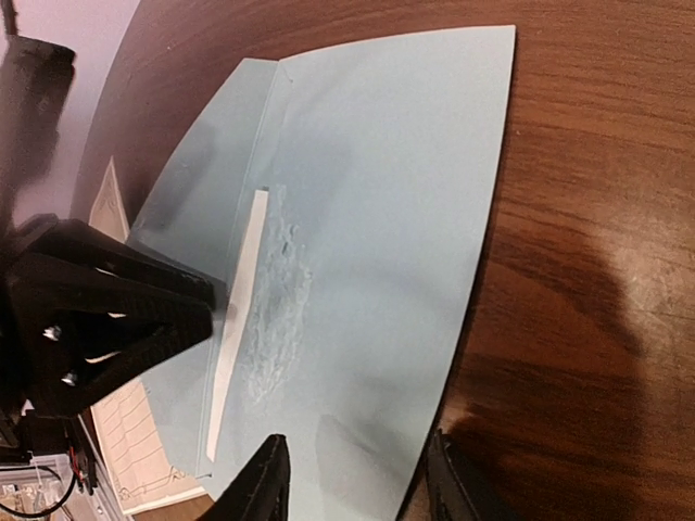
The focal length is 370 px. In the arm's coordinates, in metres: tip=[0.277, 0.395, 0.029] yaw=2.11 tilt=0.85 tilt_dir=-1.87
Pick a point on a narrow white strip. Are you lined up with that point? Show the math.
Narrow white strip: pixel (242, 290)
Going straight down, the gripper lands at: (385, 442)
Offset right in the image: about -0.066 m
Offset up in the image: about 0.051 m
Image right, in the arm's axes = (cos(yaw), sin(yaw)) = (cos(2.11), sin(2.11)) = (-0.513, 0.858)
Image up, in the arm's axes = (-sin(yaw), cos(yaw)) = (-0.858, -0.513)
Move = offset right * image right + offset up * image up = -0.066 * (-0.513, 0.858) + 0.051 * (-0.858, -0.513) = (-0.010, -0.083) m
Target = tip + move = (0.277, 0.395) + (-0.010, -0.083) = (0.267, 0.312) m
Length of the move = sqrt((-0.010)^2 + (-0.083)^2) = 0.084 m
Lined up (within 0.02 m)? 0.084 >= 0.02, so no
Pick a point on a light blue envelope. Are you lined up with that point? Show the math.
Light blue envelope: pixel (370, 140)
Going straight down, the gripper lands at: (385, 442)
Offset right in the image: about -0.001 m
Offset up in the image: about 0.096 m
Image right, in the arm's axes = (cos(yaw), sin(yaw)) = (cos(2.11), sin(2.11)) = (-0.513, 0.858)
Image up, in the arm's axes = (-sin(yaw), cos(yaw)) = (-0.858, -0.513)
Move = offset right * image right + offset up * image up = -0.001 * (-0.513, 0.858) + 0.096 * (-0.858, -0.513) = (-0.082, -0.050) m
Target = tip + move = (0.277, 0.395) + (-0.082, -0.050) = (0.195, 0.345) m
Length of the move = sqrt((-0.082)^2 + (-0.050)^2) = 0.096 m
Lined up (within 0.02 m)? 0.096 >= 0.02, so no
